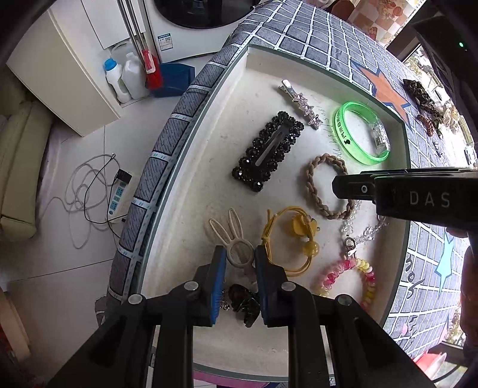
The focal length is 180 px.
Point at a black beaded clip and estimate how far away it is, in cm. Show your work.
Position in the image: (269, 148)
Endpoints: (253, 140), (282, 160)
Span in pixels = √((282 − 253)² + (160 − 140)²) = 35 px
Real span ≈ 2.9 cm
Distance = focal length × real span / span in pixels = 180 × 2.9 / 35 = 14.9 cm
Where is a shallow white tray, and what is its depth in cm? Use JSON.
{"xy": [246, 98], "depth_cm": 16.3}
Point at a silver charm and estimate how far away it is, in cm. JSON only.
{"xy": [298, 97], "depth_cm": 15.7}
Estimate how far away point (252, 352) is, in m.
0.126
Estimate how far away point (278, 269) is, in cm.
9.2
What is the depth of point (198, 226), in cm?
14.1
